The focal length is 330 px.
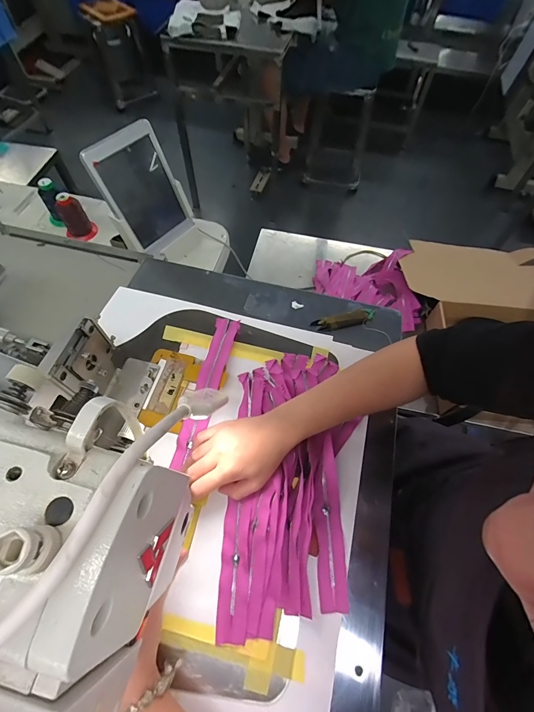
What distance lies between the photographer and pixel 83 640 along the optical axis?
14.8 centimetres

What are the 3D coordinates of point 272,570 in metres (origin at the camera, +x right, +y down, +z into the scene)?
(0.006, 0.235, 0.360)

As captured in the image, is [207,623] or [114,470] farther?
[207,623]

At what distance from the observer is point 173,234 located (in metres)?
0.733

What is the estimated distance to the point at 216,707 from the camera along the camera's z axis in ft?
1.036

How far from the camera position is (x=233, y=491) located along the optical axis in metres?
0.383

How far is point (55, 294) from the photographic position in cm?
56.8

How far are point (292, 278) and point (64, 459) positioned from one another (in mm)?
820

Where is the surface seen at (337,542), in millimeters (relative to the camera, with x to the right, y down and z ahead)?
(83, 220, 387)

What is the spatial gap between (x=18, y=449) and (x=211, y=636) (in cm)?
30.2

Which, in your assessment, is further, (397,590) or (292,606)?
(397,590)

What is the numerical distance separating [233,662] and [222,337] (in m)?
0.379

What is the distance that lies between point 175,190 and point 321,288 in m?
0.406

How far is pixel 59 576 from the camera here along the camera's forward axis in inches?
5.49

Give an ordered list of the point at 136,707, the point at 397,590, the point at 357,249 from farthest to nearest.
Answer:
the point at 357,249, the point at 397,590, the point at 136,707

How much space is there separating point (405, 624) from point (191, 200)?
1.946 meters

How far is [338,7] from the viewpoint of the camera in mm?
1577

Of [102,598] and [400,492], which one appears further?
[400,492]

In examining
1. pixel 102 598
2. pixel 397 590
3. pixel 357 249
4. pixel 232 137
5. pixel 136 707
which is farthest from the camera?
pixel 232 137

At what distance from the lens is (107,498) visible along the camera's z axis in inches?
6.19

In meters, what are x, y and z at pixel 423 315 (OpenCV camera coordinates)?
(0.410, -0.105, 0.859)

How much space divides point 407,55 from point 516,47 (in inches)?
30.65

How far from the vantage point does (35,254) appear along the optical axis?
0.598 meters
